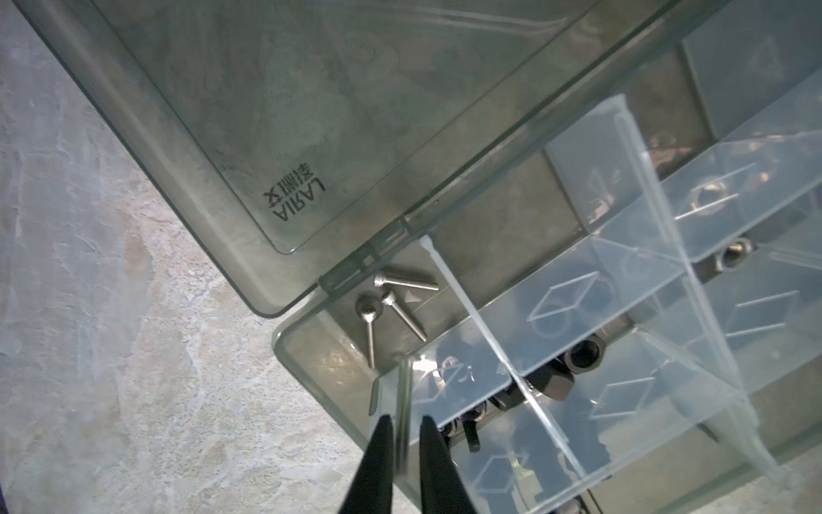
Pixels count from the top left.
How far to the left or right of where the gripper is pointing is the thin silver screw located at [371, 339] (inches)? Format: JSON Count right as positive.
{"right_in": -0.8}
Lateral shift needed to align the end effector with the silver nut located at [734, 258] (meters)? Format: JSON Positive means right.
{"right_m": 0.177}
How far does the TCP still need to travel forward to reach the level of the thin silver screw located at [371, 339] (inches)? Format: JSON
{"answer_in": 2.5}
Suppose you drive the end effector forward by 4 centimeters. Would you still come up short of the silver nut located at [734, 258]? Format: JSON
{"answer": true}
